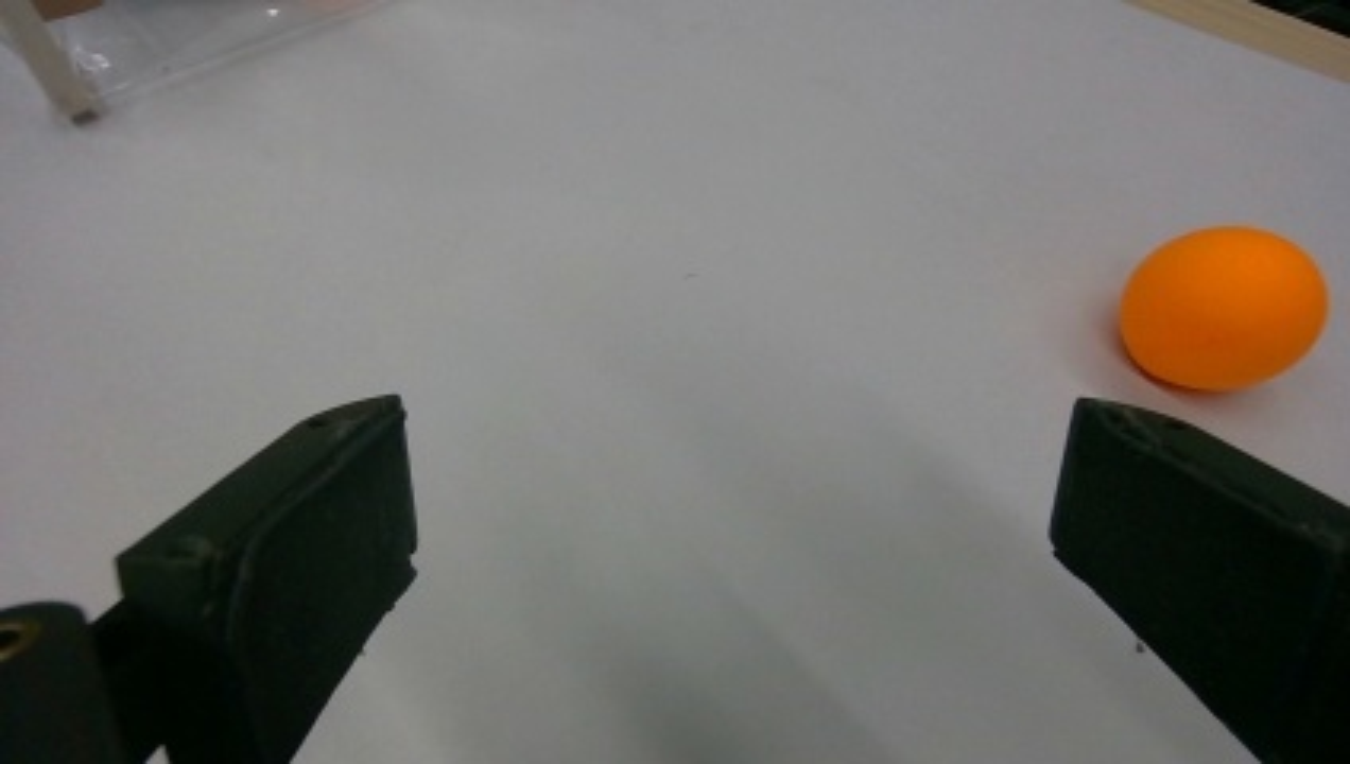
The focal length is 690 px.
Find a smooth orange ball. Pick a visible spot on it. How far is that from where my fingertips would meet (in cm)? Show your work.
Where the fingertips would meet: at (728, 421), depth ≈ 11.2 cm
Smooth orange ball: at (1224, 304), depth ≈ 15.5 cm
Forward = object depth − fingertip depth = 15.5 − 11.2 = 4.3 cm
Right of the fingertips ≈ 11.6 cm
Down from the fingertips ≈ -2.4 cm
Total distance = √(forward² + right² + down²) = √(4.3² + 11.6² + (-2.4)²) = 12.6 cm
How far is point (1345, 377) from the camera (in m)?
0.181
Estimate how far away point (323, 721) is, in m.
0.134
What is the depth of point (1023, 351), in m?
0.184
